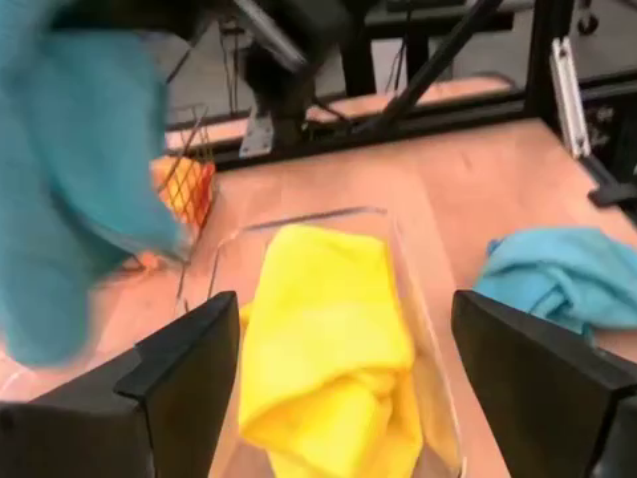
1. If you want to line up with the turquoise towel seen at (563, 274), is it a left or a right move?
right
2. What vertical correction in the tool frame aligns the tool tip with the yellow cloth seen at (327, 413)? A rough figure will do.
down 14 centimeters
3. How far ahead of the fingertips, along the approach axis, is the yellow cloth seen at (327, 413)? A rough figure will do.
12 centimeters
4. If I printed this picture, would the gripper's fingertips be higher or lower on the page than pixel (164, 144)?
lower
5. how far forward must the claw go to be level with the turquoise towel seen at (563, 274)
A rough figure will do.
22 centimeters
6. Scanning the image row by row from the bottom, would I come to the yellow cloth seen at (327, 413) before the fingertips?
yes
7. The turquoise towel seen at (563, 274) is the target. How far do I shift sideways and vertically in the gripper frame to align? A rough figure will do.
right 20 centimeters; down 9 centimeters
